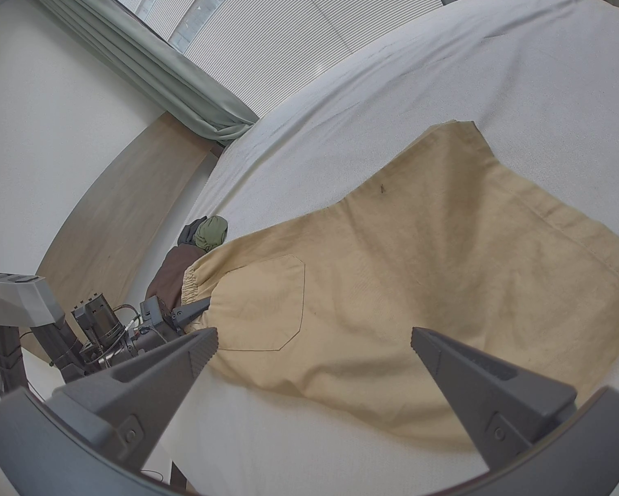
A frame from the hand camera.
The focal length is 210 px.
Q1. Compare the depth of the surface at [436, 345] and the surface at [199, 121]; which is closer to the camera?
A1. Comparing how far the surface at [436, 345] and the surface at [199, 121] are from the camera, the nearer is the surface at [436, 345].

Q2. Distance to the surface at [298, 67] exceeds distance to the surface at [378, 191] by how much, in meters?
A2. In this image, the surface at [298, 67] is behind the surface at [378, 191] by roughly 0.708 meters.

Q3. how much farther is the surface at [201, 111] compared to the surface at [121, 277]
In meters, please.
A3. The front-to-back separation from the surface at [121, 277] back to the surface at [201, 111] is 0.305 meters.

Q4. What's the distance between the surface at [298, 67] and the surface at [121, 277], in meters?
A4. distance from the surface at [298, 67] to the surface at [121, 277] is roughly 1.383 meters

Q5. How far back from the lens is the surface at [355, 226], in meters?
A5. From the look of it, the surface at [355, 226] is 0.248 meters from the camera.

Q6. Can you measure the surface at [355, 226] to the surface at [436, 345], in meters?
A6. The vector from the surface at [355, 226] to the surface at [436, 345] has a length of 0.185 meters.

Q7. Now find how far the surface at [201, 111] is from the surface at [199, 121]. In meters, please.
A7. Measured in 3D, the distance from the surface at [199, 121] to the surface at [201, 111] is 0.064 meters.

